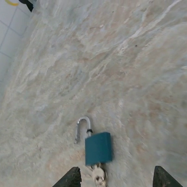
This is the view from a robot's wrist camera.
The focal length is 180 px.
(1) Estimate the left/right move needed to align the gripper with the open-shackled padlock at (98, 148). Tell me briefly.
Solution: 2.0 centimeters to the left, more or less.
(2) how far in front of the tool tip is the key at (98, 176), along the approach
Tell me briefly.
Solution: 8.3 centimeters from the fingertips.
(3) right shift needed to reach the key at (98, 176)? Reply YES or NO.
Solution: NO
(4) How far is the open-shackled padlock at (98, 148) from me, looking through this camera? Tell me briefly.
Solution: Roughly 21.1 centimeters from the viewpoint.
